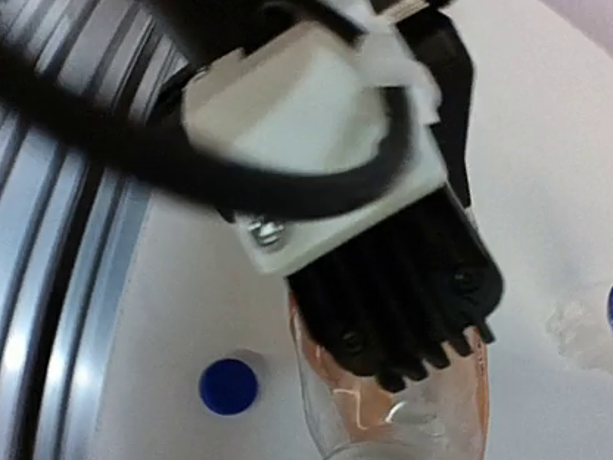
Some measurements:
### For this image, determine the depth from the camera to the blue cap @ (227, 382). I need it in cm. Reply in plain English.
The blue cap @ (227, 382) appears at a camera distance of 25.5 centimeters.

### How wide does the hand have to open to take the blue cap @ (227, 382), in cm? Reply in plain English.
The blue cap @ (227, 382) is roughly 3.0 centimeters across.

